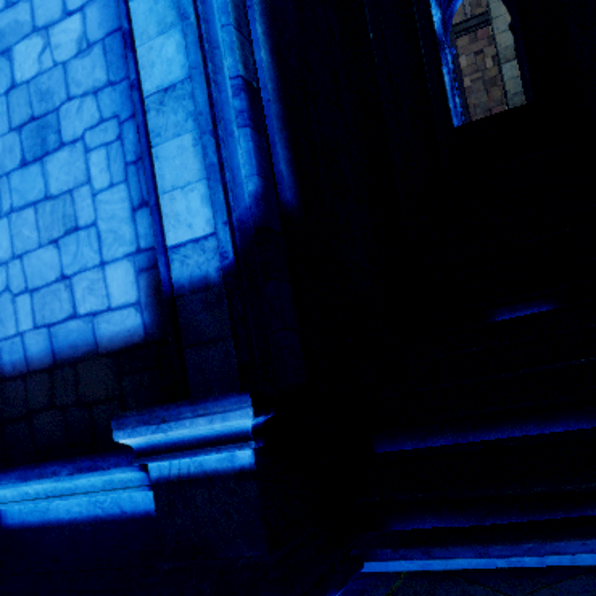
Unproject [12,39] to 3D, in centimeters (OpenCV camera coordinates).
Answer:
(-232, -209, 499)

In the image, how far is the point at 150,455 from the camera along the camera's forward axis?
3066mm

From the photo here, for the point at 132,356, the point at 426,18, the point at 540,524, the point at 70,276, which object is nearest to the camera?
the point at 540,524

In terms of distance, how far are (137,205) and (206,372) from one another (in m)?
1.57

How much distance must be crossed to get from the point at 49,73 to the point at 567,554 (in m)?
5.14

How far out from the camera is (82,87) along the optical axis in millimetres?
4540

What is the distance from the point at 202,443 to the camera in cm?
290

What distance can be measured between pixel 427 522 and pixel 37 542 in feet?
9.95

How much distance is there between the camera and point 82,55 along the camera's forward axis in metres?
4.56

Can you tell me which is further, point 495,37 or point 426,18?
point 495,37

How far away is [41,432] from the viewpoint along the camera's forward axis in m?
4.45

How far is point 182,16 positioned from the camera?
11.6 feet

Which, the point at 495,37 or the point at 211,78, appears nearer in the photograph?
the point at 211,78

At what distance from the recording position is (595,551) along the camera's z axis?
7.61 feet

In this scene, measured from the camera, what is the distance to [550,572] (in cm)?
235

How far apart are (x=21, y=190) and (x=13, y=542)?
9.37 ft

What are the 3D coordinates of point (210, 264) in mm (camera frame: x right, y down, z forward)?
(-508, -172, 3310)

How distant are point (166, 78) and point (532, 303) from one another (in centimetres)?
348

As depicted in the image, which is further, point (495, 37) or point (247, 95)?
point (495, 37)

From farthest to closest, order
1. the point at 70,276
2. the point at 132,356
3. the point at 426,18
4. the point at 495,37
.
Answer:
the point at 495,37, the point at 426,18, the point at 70,276, the point at 132,356

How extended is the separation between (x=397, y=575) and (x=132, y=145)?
3.54 metres

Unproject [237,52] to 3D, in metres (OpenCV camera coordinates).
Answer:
(-0.34, -1.53, 3.61)

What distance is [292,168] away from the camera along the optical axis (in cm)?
378
